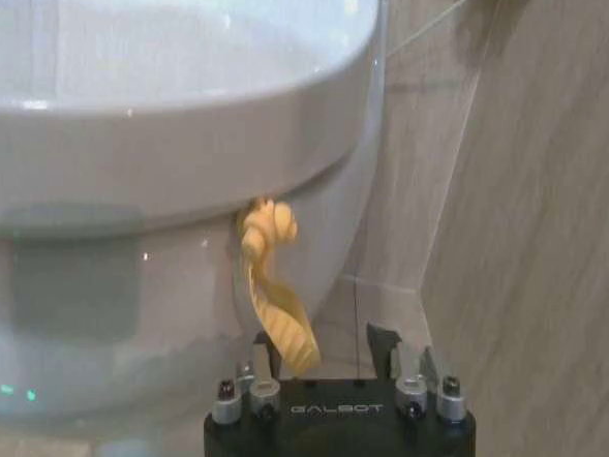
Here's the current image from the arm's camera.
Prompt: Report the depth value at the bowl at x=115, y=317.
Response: Approximately 0.164m.

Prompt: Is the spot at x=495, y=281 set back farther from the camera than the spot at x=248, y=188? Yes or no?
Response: Yes.

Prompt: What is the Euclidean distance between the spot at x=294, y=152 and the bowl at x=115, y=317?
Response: Approximately 0.112m.

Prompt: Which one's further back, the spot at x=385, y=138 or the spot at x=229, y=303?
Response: The spot at x=385, y=138.

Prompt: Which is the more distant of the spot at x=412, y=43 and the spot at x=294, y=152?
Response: The spot at x=412, y=43.

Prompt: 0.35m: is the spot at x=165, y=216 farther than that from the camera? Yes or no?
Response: No.

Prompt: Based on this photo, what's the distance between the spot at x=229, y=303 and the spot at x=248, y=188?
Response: Approximately 0.050m.

